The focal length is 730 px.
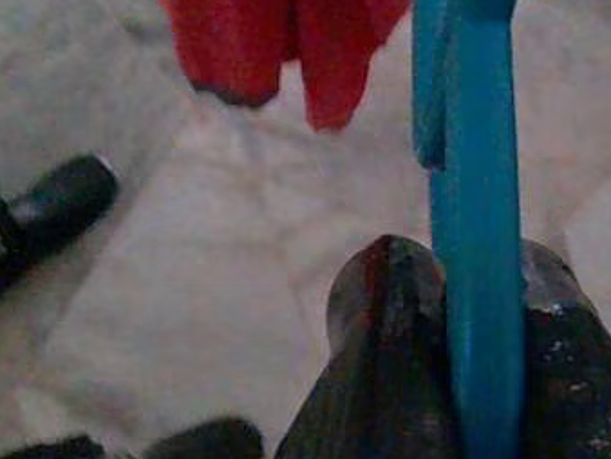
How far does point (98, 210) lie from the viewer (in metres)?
0.73

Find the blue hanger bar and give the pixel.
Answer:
(479, 73)

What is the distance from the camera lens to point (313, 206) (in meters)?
0.72

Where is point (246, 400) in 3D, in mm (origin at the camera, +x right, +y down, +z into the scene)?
(-53, 161, 692)

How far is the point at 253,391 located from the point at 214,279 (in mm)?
113

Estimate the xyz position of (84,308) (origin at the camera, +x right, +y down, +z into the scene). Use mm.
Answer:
(-206, 76, 722)

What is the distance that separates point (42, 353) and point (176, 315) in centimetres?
12.8

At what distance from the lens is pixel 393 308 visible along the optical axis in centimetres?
7.0

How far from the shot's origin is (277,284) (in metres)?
0.71

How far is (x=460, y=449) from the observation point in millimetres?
60

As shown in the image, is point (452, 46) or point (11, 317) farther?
point (11, 317)

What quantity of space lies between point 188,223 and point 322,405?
2.209 ft

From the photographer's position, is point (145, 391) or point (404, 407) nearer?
point (404, 407)

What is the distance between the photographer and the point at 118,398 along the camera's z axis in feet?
2.32

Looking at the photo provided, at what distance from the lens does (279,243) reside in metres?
0.72

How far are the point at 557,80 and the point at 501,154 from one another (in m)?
0.71

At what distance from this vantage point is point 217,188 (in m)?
0.73

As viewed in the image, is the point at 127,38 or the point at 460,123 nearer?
the point at 460,123
